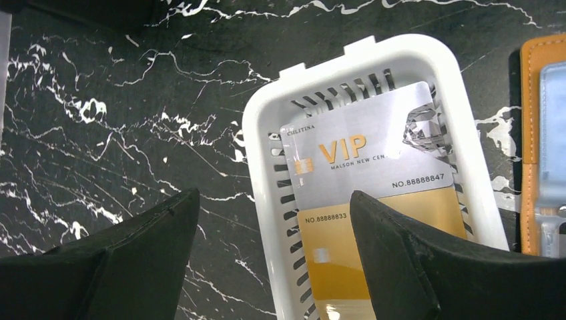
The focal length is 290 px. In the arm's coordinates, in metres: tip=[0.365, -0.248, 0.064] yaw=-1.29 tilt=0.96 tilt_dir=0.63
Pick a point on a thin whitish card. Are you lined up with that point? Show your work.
Thin whitish card: pixel (366, 148)
Spot straight below the gripper: (293, 192)
Error right in the picture: about 0.042 m
Error up in the picture: about 0.025 m
Picture right, in the arm's axes = (cos(yaw), sin(yaw)) = (cos(-1.29), sin(-1.29)) = (0.277, -0.961)
Picture up, in the arm's axes = (-sin(yaw), cos(yaw)) = (0.961, 0.277)
Move = error right * picture right + error up * picture up = 0.042 * (0.277, -0.961) + 0.025 * (0.961, 0.277) = (0.036, -0.033) m
Goal = tip + move = (0.365, -0.248) + (0.036, -0.033) = (0.401, -0.281) m
Length of the move = sqrt(0.036^2 + (-0.033)^2) = 0.049 m
Lined up (within 0.02 m)? 0.049 >= 0.02, so no
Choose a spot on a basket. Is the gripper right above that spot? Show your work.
Basket: pixel (378, 67)
Spot straight below the gripper: (293, 192)
Error right in the picture: about 0.050 m
Error up in the picture: about 0.063 m
Picture right, in the arm's axes = (cos(yaw), sin(yaw)) = (cos(-1.29), sin(-1.29)) = (0.277, -0.961)
Picture up, in the arm's axes = (-sin(yaw), cos(yaw)) = (0.961, 0.277)
Move = error right * picture right + error up * picture up = 0.050 * (0.277, -0.961) + 0.063 * (0.961, 0.277) = (0.074, -0.031) m
Goal = tip + move = (0.365, -0.248) + (0.074, -0.031) = (0.439, -0.279) m
Length of the move = sqrt(0.074^2 + (-0.031)^2) = 0.080 m
Lined up (within 0.02 m)? 0.080 >= 0.02, so no
